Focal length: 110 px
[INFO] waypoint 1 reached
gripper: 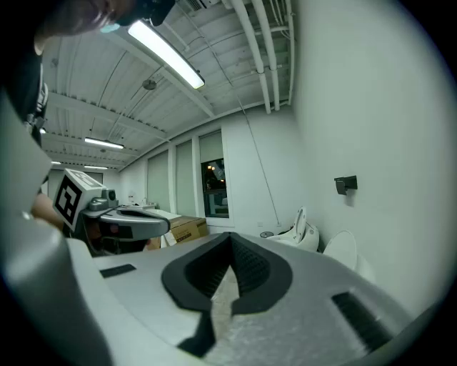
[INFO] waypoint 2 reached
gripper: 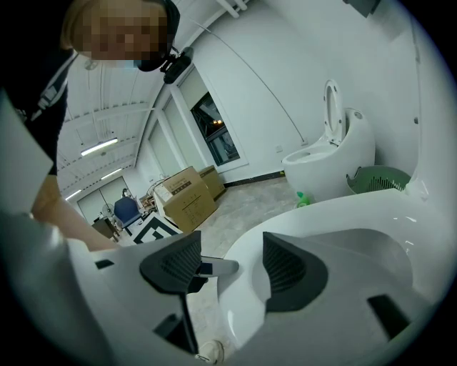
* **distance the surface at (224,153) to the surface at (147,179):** 4.80 m
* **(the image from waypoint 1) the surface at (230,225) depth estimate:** 2.11 m
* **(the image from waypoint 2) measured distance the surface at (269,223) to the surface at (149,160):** 5.03 m
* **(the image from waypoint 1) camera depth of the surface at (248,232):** 1.97 m
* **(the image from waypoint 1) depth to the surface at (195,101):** 1.66 m
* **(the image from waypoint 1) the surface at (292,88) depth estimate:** 1.29 m
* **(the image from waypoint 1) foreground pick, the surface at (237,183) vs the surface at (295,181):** the surface at (295,181)
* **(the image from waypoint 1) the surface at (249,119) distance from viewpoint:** 2.06 m
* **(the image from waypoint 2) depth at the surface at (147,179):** 4.68 m
